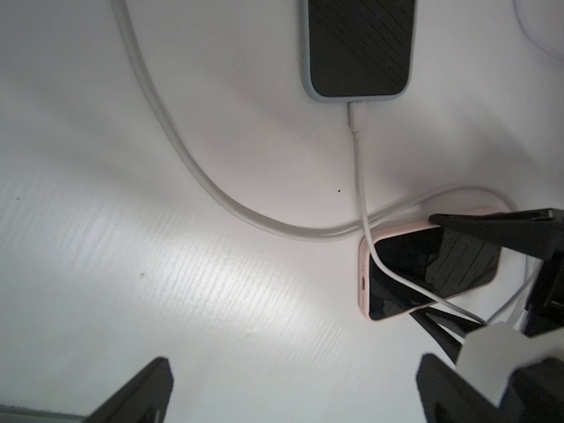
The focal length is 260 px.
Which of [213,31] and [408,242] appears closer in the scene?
[213,31]

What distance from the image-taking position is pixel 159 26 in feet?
0.448

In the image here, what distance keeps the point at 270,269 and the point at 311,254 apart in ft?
0.106

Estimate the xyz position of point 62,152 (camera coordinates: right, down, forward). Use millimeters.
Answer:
(-111, -28, 140)

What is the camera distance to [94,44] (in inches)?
5.20

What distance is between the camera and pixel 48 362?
0.165 metres

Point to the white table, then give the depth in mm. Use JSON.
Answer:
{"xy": [94, 179], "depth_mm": 146}

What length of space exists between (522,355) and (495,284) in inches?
8.09

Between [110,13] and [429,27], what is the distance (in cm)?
19.0

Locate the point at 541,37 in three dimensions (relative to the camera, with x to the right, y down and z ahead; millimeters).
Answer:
(212, -133, 199)

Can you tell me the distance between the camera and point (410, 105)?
0.603 ft

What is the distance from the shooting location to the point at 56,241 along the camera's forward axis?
0.149 metres

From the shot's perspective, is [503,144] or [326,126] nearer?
[326,126]

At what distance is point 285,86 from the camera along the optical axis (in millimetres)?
159

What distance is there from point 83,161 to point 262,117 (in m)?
0.098

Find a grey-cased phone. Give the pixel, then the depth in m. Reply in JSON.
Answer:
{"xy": [360, 39], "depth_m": 0.156}

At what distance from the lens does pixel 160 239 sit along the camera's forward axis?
0.536 feet

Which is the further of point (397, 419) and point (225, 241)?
point (397, 419)

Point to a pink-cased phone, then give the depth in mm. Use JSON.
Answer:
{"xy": [466, 275], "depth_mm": 235}

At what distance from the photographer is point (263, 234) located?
7.07 inches

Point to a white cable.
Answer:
(360,171)
